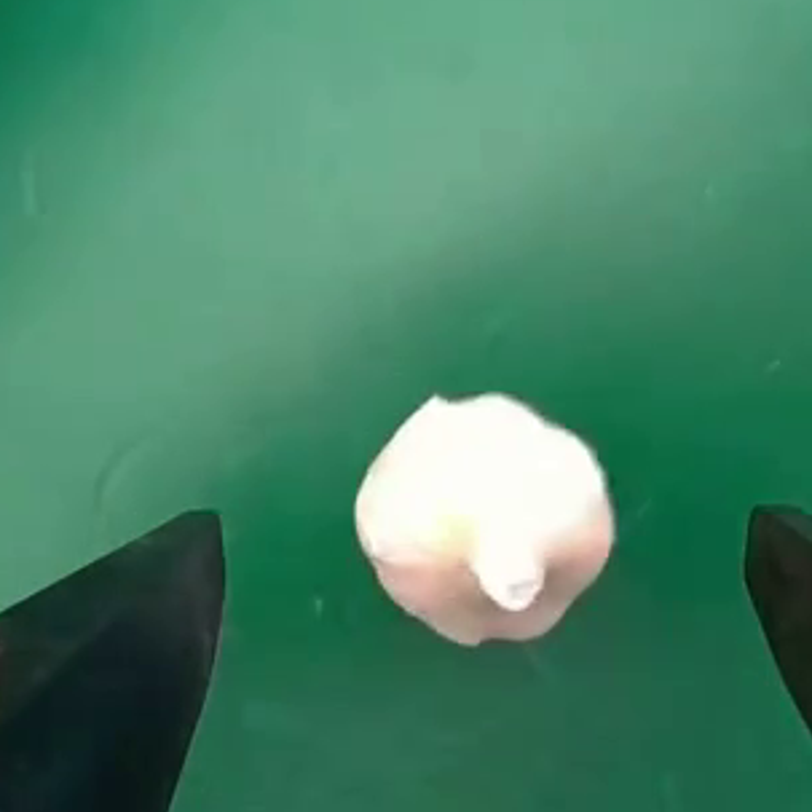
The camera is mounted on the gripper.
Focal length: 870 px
> Any idea how wide the white garlic bulb is?
Around 3.6 centimeters.
